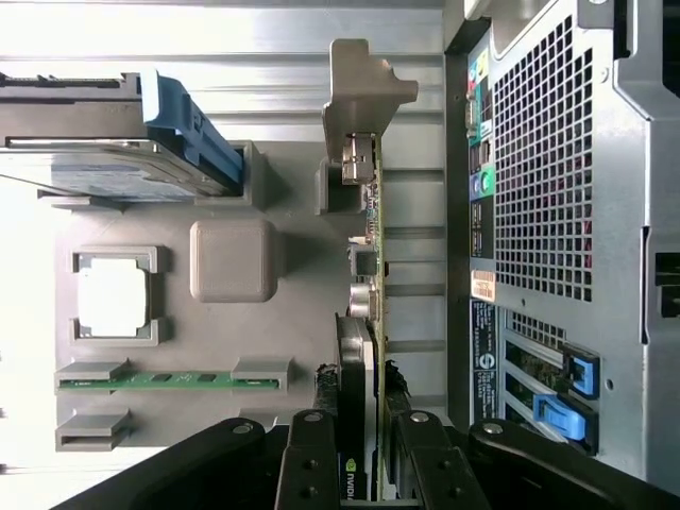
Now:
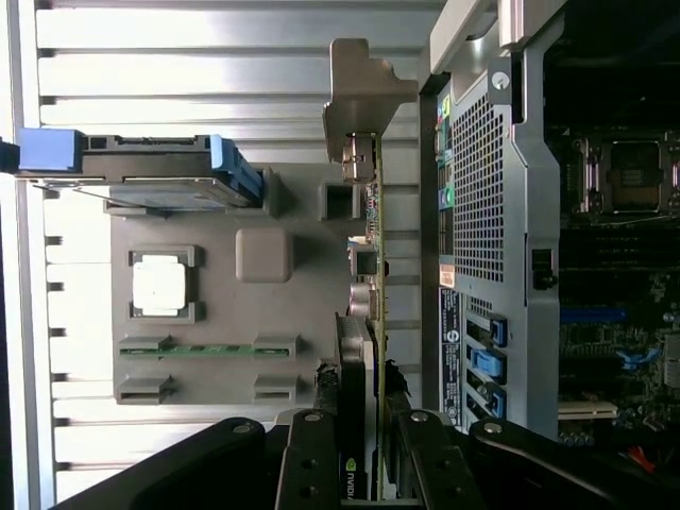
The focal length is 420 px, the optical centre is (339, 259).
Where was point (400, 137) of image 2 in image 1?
[418, 110]
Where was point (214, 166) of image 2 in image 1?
[146, 118]
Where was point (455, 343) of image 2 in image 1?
[490, 370]
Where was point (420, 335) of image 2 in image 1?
[445, 359]
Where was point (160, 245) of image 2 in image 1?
[115, 246]
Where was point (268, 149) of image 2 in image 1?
[253, 124]
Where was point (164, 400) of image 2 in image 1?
[120, 442]
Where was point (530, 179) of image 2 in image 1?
[655, 139]
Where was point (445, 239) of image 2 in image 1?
[481, 238]
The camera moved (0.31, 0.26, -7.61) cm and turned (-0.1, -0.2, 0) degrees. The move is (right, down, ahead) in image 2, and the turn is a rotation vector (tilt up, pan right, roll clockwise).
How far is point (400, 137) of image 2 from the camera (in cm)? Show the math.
Match in image 1: (418, 110)
Lens distortion: small
With the camera's turn undone = (418, 110) rotated by (0.1, 0.2, 0) degrees = (420, 109)
Shift in y = 109 − 137 = -28 px
Pixels from centre = 109 − 259 = -150 px
Depth = (focal length × move down − pixels from centre × move ahead) / shift = (420 × 0.26 − (-150) × (-7.61)) / (-28) = (109.2 − 1141.5) / (-28) = -1032.3 / (-28) = 36.9 cm
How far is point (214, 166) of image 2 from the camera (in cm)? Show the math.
Match in image 1: (146, 118)
Lens distortion: small
With the camera's turn undone = (146, 118) rotated by (0.1, 0.2, 0) degrees = (148, 117)
Shift in x = 148 − 214 = -66 px
Pixels from centre = 148 − 339 = -191 px
Depth = (focal length × move right − pixels from centre × move ahead) / shift = (420 × 0.31 − (-191) × (-7.61)) / (-66) = (130.2 − 1453.51) / (-66) = -1323.31 / (-66) = 20.1 cm
